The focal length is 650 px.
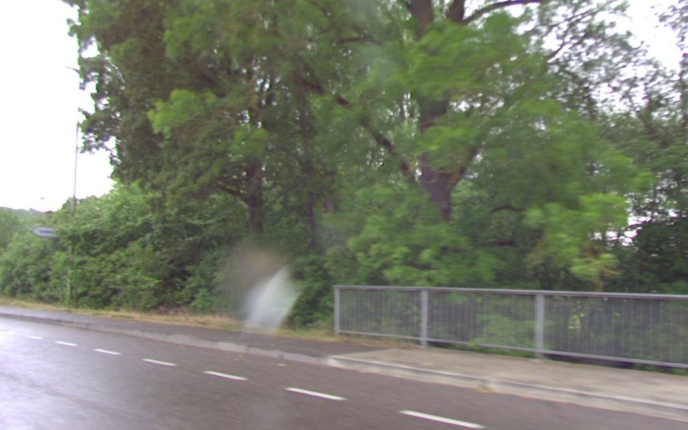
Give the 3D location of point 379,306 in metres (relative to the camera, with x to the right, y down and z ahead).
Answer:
(0.73, 1.80, 13.22)

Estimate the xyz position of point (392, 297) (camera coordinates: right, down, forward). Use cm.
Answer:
(100, 159, 1303)

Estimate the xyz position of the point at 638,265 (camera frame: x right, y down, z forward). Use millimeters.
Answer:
(6477, 1055, 13645)

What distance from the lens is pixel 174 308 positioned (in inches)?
791

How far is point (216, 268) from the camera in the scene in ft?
63.3

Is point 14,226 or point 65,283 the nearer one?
point 65,283

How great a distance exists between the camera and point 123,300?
22.1m

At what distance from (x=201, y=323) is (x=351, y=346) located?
6523 millimetres

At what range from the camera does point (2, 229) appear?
2239 inches

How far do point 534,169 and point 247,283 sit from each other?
29.9 ft

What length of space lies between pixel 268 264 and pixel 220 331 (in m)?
3.19

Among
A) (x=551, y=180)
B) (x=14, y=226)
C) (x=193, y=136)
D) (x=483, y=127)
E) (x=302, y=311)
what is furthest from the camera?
(x=14, y=226)

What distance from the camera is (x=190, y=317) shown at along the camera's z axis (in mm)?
18785

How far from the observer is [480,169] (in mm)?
13461

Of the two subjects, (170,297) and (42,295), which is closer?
(170,297)

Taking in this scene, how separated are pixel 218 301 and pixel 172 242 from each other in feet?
14.4

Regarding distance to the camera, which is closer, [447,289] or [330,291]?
[447,289]

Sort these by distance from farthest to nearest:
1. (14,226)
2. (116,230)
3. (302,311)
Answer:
(14,226) > (116,230) > (302,311)

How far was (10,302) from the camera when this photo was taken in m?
28.0

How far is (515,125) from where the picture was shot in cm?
1091

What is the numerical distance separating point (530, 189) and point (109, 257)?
600 inches

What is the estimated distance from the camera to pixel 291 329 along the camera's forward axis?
15337mm

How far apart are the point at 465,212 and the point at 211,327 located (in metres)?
6.61
